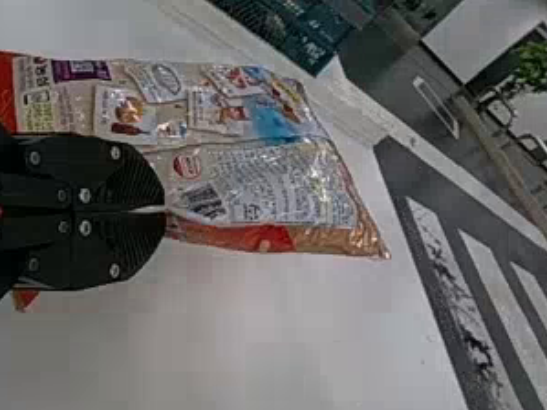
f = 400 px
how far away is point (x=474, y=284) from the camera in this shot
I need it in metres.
2.82 metres
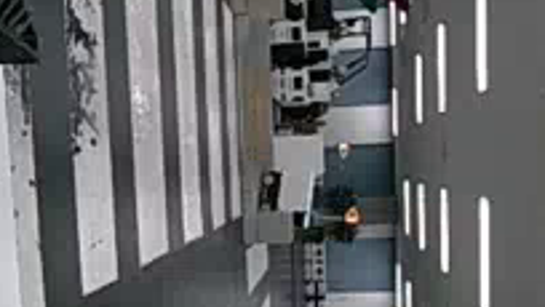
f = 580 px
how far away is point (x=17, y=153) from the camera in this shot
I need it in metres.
2.03 metres
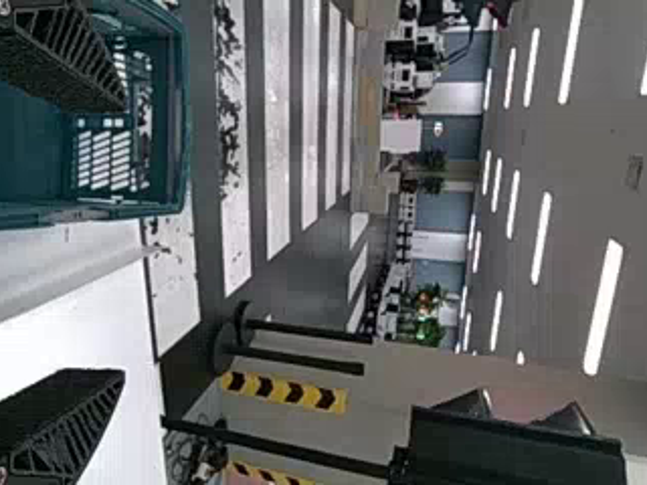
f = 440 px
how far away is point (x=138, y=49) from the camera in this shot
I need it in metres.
0.46 metres
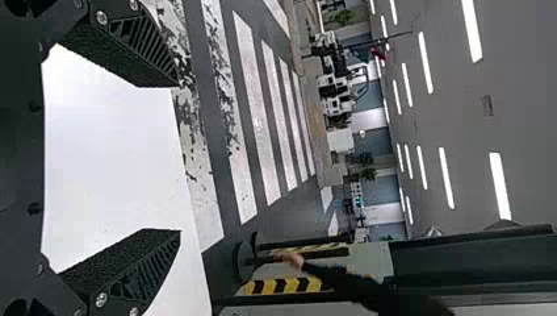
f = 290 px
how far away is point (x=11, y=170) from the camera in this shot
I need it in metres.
0.12 metres
